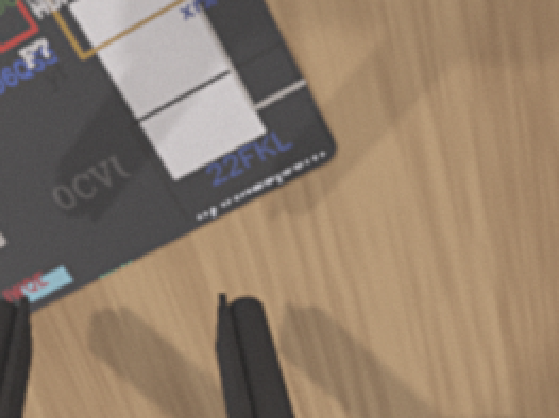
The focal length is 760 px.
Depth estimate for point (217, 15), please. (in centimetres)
12.4 centimetres.
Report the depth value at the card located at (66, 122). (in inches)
5.0 inches.
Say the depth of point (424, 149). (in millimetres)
142 millimetres.
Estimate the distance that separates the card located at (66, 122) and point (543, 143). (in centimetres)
8.5 centimetres.
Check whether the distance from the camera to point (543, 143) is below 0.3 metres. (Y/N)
Y.
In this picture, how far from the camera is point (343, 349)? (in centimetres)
15.9 centimetres.
